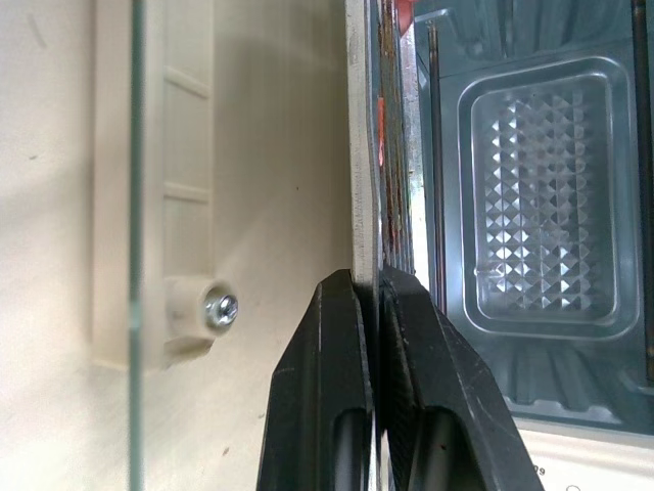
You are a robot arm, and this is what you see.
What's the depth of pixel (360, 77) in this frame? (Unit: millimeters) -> It's 81 millimeters away.
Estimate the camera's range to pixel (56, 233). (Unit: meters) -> I'd say 0.118 meters.
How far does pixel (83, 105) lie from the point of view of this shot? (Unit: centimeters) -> Looks like 12.6 centimeters.
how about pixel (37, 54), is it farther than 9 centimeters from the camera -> yes
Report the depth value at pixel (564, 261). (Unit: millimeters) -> I'd estimate 440 millimeters.
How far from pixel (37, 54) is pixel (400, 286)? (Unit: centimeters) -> Straight line: 12.2 centimeters.
